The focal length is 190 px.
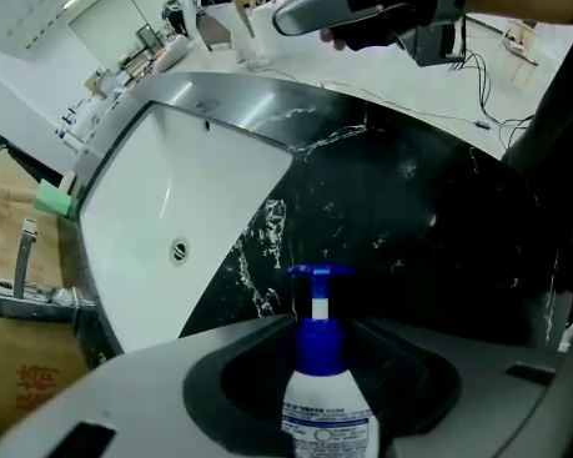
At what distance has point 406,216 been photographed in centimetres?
11.8

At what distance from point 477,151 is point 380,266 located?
14.2cm

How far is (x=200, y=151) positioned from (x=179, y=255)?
0.205 m

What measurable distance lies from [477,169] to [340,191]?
0.124 m

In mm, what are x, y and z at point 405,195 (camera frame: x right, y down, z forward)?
(88, -25, 123)

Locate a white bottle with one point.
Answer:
(328, 441)

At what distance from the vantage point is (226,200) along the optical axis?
323 mm

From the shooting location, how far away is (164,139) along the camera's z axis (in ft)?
1.126

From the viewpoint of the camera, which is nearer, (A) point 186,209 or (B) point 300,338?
(B) point 300,338

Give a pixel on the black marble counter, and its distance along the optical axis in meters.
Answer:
(441,211), 0.110 meters

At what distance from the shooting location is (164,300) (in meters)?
0.354

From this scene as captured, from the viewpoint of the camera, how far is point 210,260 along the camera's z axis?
34.3 centimetres

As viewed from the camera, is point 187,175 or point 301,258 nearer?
point 301,258

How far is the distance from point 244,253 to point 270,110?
0.158 meters

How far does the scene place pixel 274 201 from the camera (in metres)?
0.154

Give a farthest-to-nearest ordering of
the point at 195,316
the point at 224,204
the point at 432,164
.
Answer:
the point at 224,204, the point at 195,316, the point at 432,164

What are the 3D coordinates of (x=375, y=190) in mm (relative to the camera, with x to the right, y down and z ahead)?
(67, -30, 131)

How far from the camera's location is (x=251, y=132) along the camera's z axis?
192mm

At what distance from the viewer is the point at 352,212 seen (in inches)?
5.19
